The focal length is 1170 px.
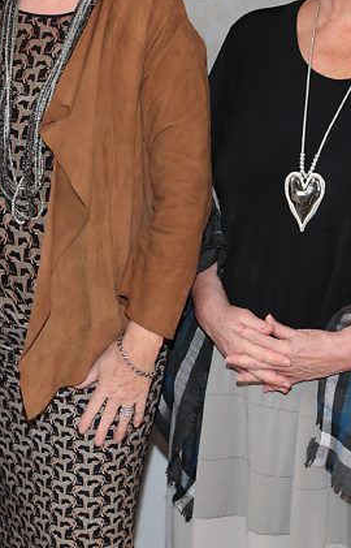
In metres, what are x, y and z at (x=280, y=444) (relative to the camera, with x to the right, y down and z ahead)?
(0.17, 0.28, 1.96)

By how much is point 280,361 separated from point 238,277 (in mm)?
177

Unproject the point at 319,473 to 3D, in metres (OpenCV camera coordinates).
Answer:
(0.23, 0.33, 1.93)

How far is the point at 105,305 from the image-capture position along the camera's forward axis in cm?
183

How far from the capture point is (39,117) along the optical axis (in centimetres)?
182

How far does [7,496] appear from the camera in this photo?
207 centimetres

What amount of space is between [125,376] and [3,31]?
593mm

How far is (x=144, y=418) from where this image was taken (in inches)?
78.1

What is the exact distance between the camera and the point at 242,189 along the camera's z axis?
1.95 metres

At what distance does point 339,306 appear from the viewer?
6.21ft

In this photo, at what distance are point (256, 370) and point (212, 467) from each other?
0.75 ft

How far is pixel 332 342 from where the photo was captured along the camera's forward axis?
6.04 ft

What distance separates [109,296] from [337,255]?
367 millimetres

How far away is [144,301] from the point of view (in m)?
1.85

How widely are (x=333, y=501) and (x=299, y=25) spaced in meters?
0.80

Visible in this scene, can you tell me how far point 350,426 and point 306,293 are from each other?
22 cm

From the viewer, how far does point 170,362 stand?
6.81ft

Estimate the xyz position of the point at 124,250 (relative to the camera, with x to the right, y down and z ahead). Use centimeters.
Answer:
(-8, -4, 185)
